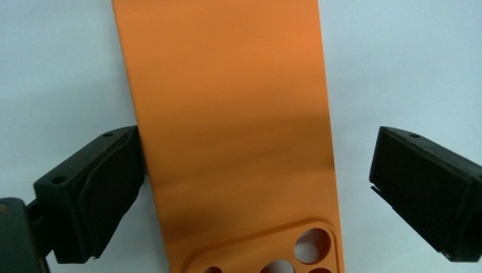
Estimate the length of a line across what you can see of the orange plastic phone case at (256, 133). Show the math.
Real size ≈ 7.4 cm
Opposite edges: (144, 144), (329, 126)
Size in the image = √((329 − 144)² + (144 − 126)²) = 186 px
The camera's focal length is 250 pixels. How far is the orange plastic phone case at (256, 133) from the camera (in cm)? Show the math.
Depth = focal length × real size / size in the image = 250 × 7.4 / 186 = 9.9 cm
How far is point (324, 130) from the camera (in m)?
0.104
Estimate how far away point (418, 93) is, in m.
0.126
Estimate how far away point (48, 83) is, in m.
0.088
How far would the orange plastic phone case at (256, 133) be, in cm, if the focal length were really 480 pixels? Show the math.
Depth = focal length × real size / size in the image = 480 × 7.4 / 186 = 19.1 cm
